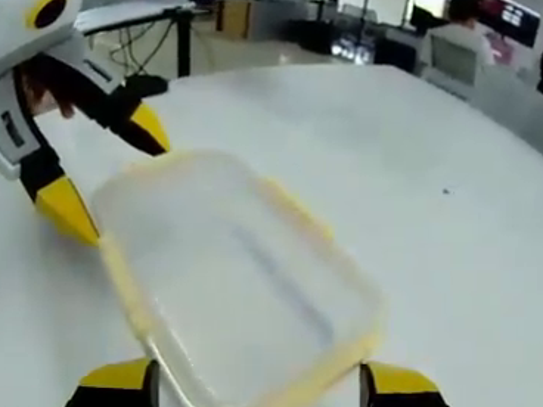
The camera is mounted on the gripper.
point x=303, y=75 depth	66 cm.
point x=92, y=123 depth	40 cm.
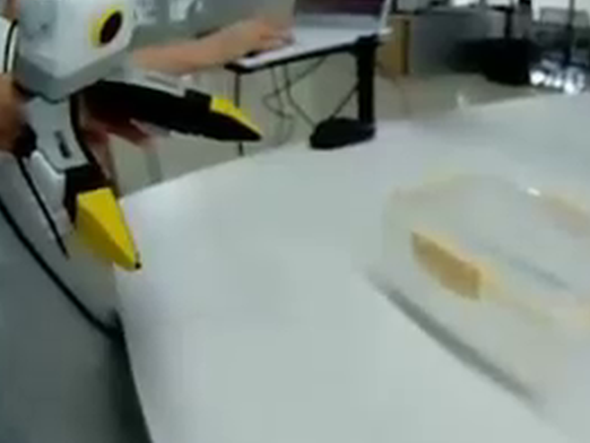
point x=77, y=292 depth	37 cm.
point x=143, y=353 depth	34 cm.
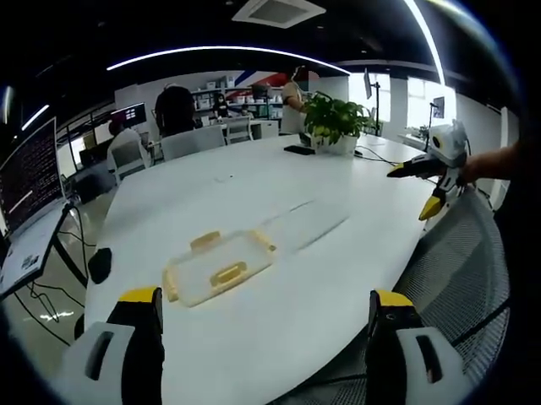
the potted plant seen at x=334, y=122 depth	75 cm.
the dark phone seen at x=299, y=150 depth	88 cm.
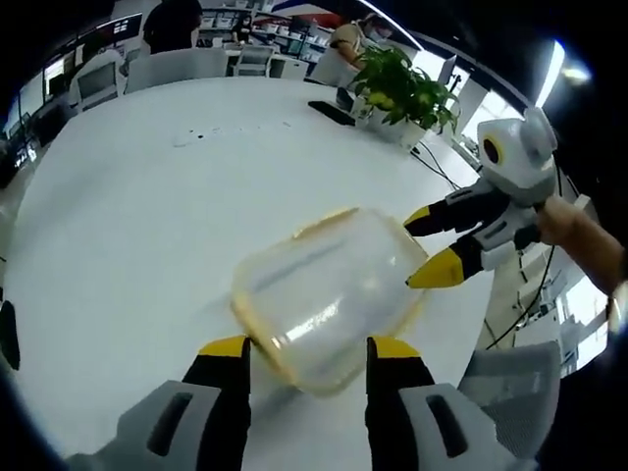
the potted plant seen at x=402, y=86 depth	44 cm.
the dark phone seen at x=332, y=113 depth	56 cm.
